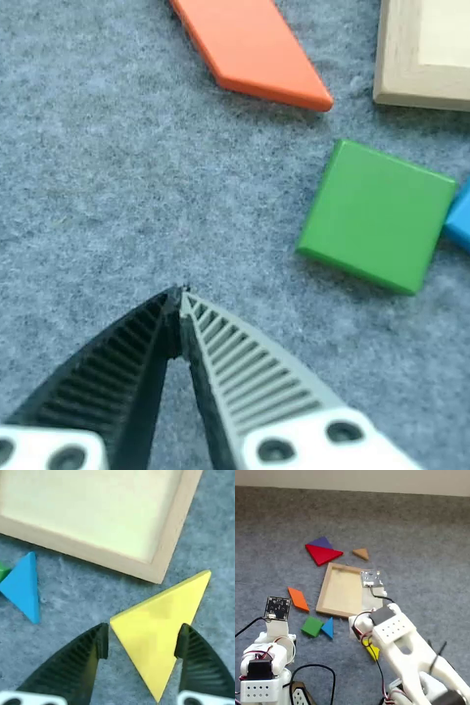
(1) How far off is the green square near (376, 215) from whoever took this picture? Use cm.
Solution: The depth is 12.7cm.
(2) depth of the orange parallelogram near (248, 44)
Use cm.
Solution: Somewhere near 13.2cm.
(3) How far is it from the orange parallelogram near (248, 44) over to the green square near (376, 215)? Use cm.
Solution: Best guess: 6.2cm.
(4) how far away is point (271, 46) from point (428, 239)
Use cm.
Solution: 7.1cm or so.
(5) Please report the distance between the lens and point (281, 59). Use cm.
Solution: Around 13.2cm.
(6) Quick one: depth of point (69, 165)? Use cm.
Solution: Somewhere near 13.9cm.
(7) So how far away from us is point (312, 153) in this picture? Use cm.
Solution: Depth: 13.8cm.
(8) What depth does the camera see point (271, 46) at? Use cm.
Solution: That's 13.2cm.
